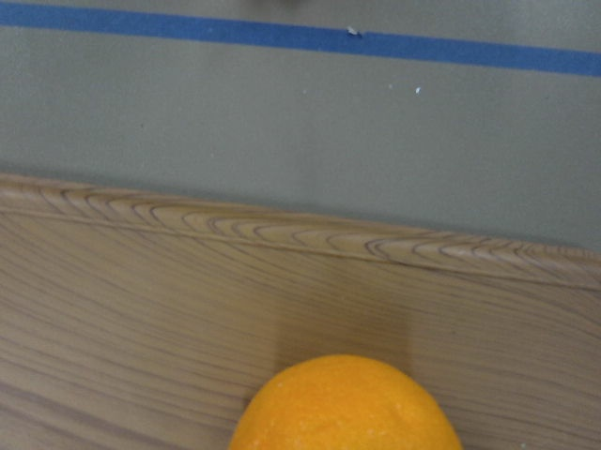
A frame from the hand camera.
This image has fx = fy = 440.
How far is the orange seen at x=346, y=408 from where the picture was taken in mm?
=> 118 millimetres
Say the depth of the spot at x=298, y=89. Use mm.
=> 180 millimetres
Please report the distance between the lens and the spot at x=591, y=274. Use mm.
=> 165 millimetres
depth of the spot at x=275, y=82
Use mm.
=> 180 millimetres
Estimate the distance from the camera to the spot at x=550, y=246. Use mm.
=> 179 millimetres
